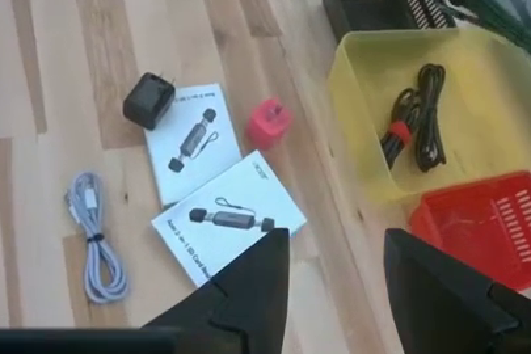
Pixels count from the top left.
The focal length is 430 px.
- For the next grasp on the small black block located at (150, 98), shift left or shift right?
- left
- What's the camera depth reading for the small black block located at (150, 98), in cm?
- roughly 37.9 cm
